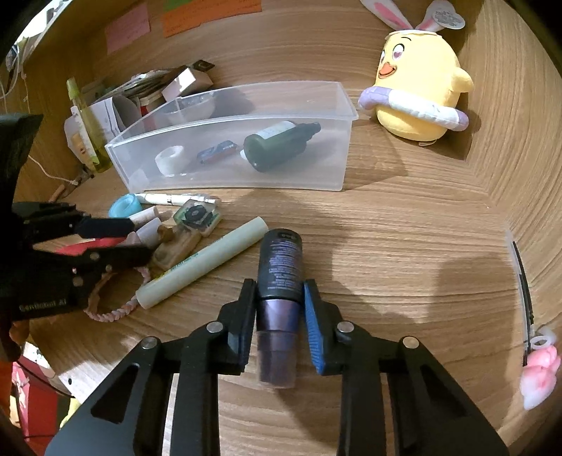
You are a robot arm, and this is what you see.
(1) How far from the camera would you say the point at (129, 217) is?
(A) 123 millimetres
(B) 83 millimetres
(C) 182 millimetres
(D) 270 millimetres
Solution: C
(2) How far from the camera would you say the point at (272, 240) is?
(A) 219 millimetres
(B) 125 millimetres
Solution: B
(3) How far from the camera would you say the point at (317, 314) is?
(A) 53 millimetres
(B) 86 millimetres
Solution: B
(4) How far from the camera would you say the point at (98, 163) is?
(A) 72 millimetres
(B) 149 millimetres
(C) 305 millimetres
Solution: C
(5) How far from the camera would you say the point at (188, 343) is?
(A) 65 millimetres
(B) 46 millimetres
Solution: A
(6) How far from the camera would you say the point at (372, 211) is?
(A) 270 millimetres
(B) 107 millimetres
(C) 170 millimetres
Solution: C
